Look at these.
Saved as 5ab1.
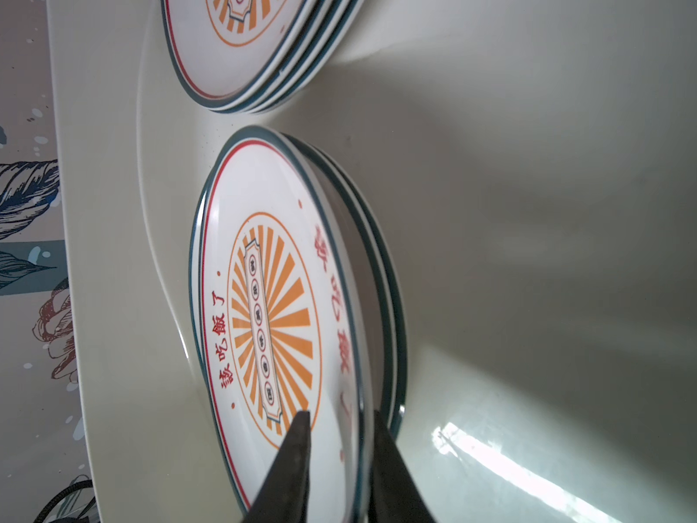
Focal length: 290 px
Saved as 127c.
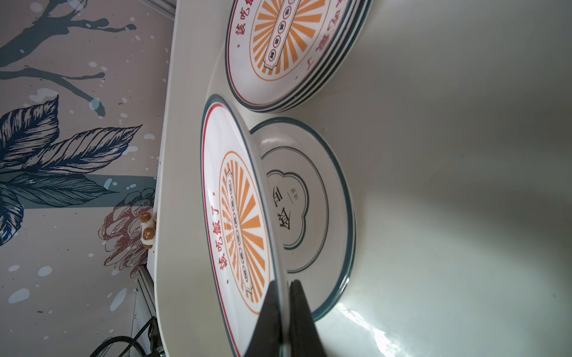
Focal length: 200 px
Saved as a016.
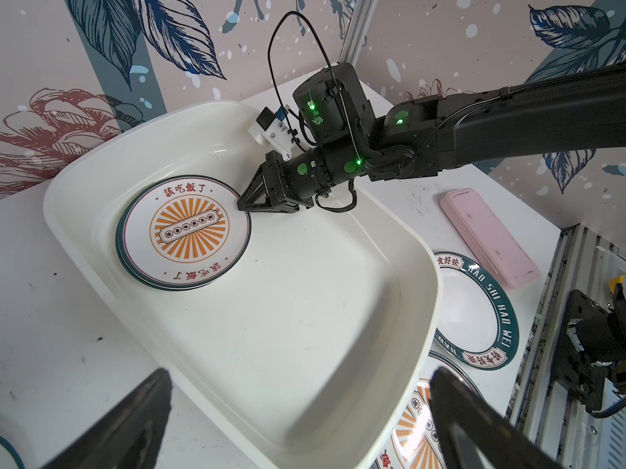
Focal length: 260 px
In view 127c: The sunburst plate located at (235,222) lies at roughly 166 mm from the camera.
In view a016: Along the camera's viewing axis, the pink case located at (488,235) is 526 mm out.
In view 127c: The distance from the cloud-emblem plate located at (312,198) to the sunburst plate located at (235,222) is 68 mm.
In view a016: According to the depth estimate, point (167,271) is 351 mm from the camera.
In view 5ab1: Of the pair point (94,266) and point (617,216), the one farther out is point (94,266).
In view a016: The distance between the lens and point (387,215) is 402 mm.
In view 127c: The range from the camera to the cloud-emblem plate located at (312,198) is 178 mm.
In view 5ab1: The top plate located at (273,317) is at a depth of 154 mm.
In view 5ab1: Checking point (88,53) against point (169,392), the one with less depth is point (88,53).
